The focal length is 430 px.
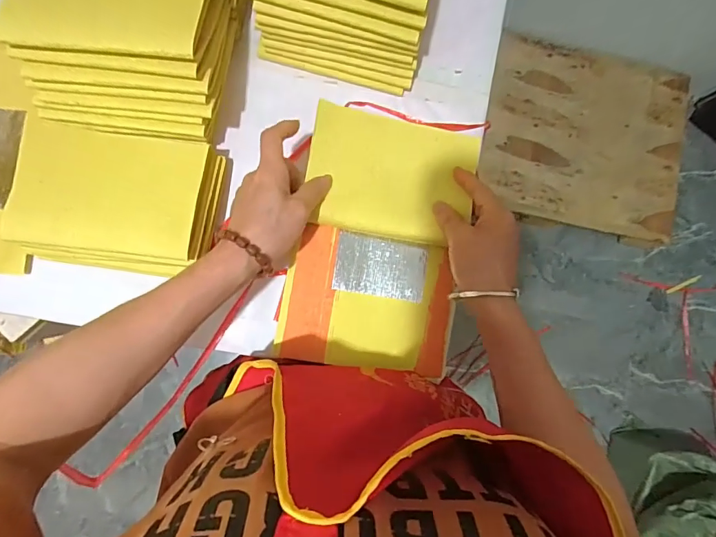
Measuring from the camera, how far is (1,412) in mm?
246

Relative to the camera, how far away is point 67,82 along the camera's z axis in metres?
0.38

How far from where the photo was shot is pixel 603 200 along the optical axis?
136.3 cm

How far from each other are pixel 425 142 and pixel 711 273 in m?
1.53

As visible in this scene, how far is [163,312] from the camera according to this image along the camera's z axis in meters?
0.30

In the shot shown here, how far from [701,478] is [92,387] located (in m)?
1.47

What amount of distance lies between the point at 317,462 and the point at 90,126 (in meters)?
0.39

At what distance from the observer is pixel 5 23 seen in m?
0.34

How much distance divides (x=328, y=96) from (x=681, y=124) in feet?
4.61

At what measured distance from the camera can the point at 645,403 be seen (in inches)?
57.39

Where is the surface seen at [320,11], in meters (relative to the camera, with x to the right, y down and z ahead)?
(-0.034, -0.236, 0.399)

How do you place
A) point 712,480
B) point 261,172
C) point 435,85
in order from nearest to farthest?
point 261,172 < point 435,85 < point 712,480

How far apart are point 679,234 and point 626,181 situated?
1.117 ft

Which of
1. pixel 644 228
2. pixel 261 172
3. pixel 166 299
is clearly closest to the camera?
pixel 166 299

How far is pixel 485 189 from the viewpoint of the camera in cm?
38.1

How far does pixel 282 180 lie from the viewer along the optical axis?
349mm

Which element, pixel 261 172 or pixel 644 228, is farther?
pixel 644 228

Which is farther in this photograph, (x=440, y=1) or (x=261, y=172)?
(x=440, y=1)

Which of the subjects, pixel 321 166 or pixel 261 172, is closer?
pixel 261 172

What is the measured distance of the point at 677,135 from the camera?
1.36 metres

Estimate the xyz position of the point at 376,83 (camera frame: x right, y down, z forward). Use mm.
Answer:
(20, -201, 473)

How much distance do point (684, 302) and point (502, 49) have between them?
1046 mm

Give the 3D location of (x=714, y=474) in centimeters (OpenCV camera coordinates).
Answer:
(94.6, 54.7, 115.3)
